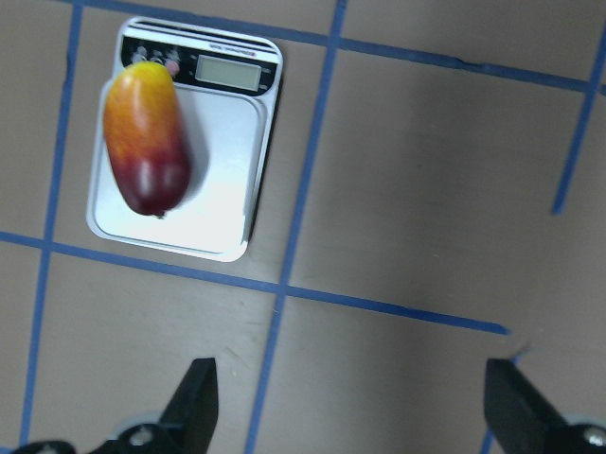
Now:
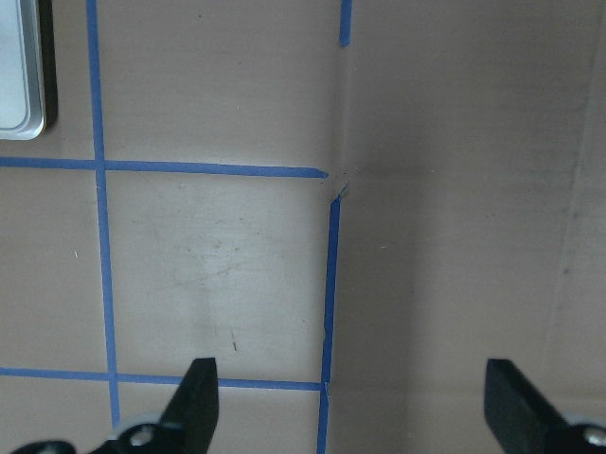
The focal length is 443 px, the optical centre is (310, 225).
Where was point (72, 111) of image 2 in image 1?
[269, 235]
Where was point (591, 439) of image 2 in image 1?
on the gripper
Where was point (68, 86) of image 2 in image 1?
[271, 211]
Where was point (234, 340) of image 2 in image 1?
out of view
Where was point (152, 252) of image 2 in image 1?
[316, 381]
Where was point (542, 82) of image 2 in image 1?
out of view
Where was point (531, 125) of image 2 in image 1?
out of view
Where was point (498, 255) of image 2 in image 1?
out of view
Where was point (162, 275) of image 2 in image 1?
[320, 406]
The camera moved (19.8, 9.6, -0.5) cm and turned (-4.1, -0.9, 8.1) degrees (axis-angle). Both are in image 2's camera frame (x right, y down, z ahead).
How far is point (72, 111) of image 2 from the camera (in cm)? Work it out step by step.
Match in image 1: (269, 235)
Lens distortion: small
Without the rotation = (269, 235) rotated by (4.1, 0.9, -8.1) degrees = (276, 209)
Parallax in x = 276 - 72 = 204 px
Pixels from centre = 276 - 310 = -34 px
Depth = (focal length × move right - pixels from centre × move ahead) / parallax = (443 × 19.8 - (-34) × (-0.5)) / 204 = (8771.4 - 17) / 204 = 8754.4 / 204 = 42.9 cm
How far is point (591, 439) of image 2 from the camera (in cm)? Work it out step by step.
Match in image 1: it moves with the camera, so can't triangulate
Depth by eye ≈ 9.6 cm
